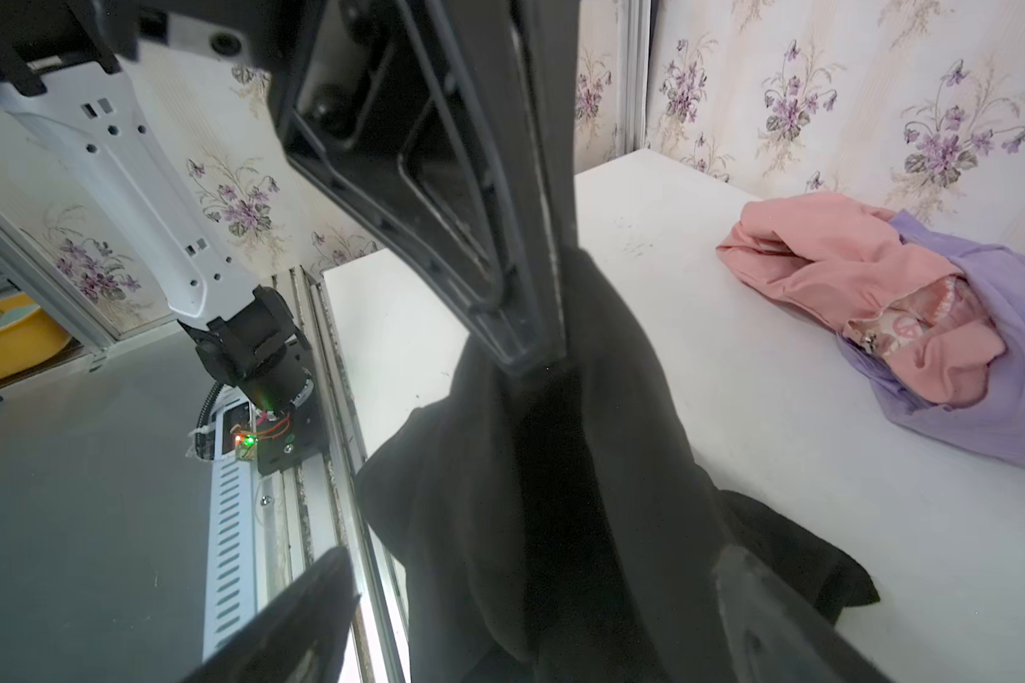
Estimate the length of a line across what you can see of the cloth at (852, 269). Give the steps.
Actual size ≈ 30.8 cm
Edges: (749, 202), (991, 360)
Apparent size = √((991 − 749)² + (360 − 202)²) = 289 px
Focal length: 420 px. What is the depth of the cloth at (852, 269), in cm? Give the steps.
Distance = focal length × actual size / apparent size = 420 × 30.8 / 289 = 44.8 cm
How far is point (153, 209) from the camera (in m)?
0.333
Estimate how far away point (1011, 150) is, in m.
0.468
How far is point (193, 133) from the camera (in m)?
0.592
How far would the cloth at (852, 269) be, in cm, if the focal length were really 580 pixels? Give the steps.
Distance = focal length × actual size / apparent size = 580 × 30.8 / 289 = 61.8 cm
